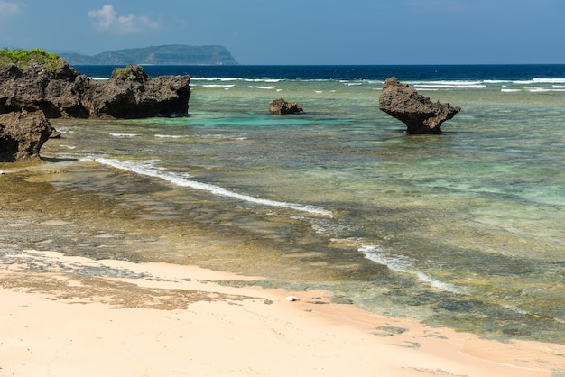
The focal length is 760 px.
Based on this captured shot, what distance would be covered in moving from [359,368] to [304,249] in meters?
4.84

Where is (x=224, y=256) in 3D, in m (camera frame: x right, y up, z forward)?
(-0.78, -0.92, 10.22)

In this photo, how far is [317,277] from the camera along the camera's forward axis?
9.25 m

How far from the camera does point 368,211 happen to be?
44.0ft

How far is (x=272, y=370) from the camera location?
18.6 feet

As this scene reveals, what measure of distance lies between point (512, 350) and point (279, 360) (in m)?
2.29

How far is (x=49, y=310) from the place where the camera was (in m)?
6.66

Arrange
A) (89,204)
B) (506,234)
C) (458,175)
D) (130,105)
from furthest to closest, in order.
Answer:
(130,105) > (458,175) > (89,204) > (506,234)

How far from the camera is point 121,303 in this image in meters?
7.20

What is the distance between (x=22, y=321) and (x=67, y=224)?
6083 millimetres

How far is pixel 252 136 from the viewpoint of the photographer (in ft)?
88.3

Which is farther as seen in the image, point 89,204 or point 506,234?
point 89,204

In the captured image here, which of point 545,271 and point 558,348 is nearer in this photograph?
point 558,348

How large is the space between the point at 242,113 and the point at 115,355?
34.0 metres

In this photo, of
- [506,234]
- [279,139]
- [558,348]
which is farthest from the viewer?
[279,139]

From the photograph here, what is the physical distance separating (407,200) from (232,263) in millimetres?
5591

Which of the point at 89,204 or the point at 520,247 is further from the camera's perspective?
the point at 89,204

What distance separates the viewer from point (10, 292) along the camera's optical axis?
723 centimetres

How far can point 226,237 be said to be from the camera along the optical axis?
447 inches

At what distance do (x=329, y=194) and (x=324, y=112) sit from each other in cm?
2538

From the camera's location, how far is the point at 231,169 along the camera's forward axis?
61.5 feet

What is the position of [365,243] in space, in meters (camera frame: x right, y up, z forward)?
(1.22, -0.80, 11.10)

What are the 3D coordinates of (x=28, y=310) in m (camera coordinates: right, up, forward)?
(-2.21, -1.06, 6.59)
